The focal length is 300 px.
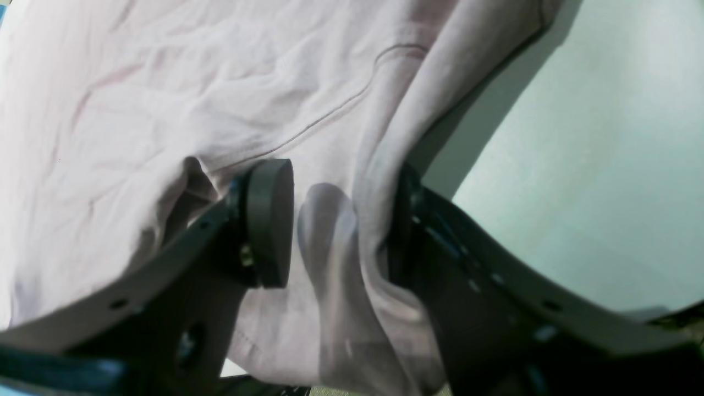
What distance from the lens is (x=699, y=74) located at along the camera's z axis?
8.9 cm
